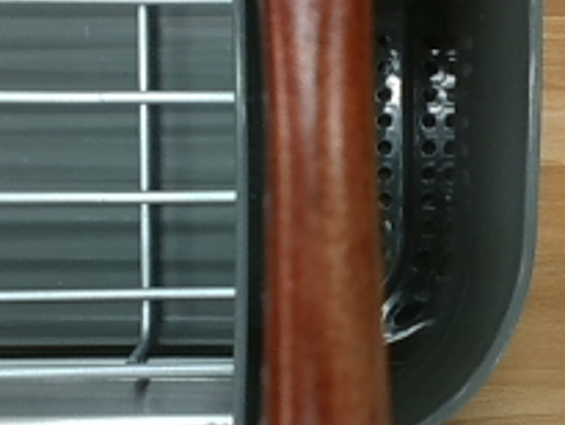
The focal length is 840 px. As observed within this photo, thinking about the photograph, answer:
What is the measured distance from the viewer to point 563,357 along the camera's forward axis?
316mm

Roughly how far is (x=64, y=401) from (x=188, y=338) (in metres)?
0.071

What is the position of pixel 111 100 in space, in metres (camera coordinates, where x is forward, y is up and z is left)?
(0.256, 0.034, 0.052)

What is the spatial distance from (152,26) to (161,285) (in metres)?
0.083

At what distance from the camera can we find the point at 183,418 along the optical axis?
193 mm

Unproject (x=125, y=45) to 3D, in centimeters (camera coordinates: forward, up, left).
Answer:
(27.0, 5.4, 5.1)

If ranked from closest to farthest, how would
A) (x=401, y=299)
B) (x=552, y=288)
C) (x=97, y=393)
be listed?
1. (x=97, y=393)
2. (x=401, y=299)
3. (x=552, y=288)

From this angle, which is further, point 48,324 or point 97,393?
point 48,324

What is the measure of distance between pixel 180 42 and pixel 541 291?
159 mm

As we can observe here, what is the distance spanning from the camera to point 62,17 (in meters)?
0.270

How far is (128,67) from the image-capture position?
0.889 feet

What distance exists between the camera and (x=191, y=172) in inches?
10.73

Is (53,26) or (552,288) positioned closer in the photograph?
(53,26)

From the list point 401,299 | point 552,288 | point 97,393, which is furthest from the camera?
point 552,288

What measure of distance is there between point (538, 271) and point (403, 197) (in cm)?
8.5

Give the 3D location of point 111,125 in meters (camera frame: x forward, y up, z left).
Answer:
(0.273, 0.028, 0.056)

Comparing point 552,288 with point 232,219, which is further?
point 552,288

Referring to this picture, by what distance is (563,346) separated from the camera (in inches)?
12.44

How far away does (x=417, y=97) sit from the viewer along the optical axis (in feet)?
0.832

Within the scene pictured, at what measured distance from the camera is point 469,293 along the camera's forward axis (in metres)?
0.181

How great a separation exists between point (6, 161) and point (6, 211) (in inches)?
0.64

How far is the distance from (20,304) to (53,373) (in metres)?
0.053

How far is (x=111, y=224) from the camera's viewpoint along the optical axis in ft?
0.899
